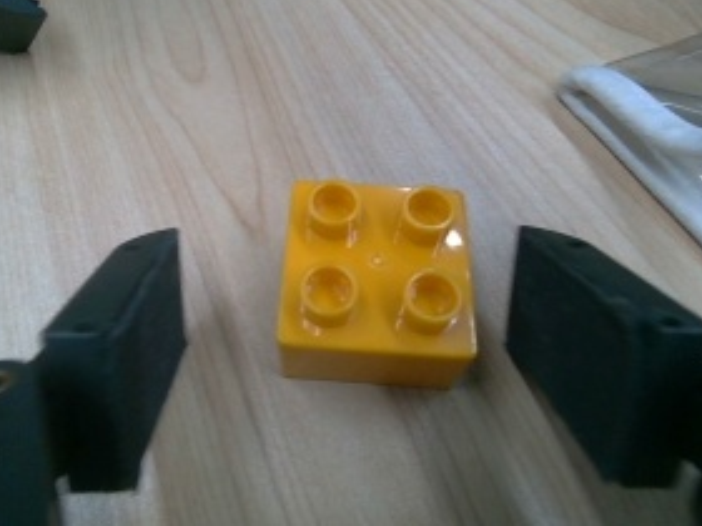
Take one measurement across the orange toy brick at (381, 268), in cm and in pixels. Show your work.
True size ≈ 3.5 cm
Endpoints: (375, 381), (386, 186)
Size in pixels = √((386 - 375)² + (381 - 186)²) = 195 px
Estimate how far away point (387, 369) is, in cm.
9.2
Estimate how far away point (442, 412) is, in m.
0.098
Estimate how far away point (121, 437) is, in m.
0.065
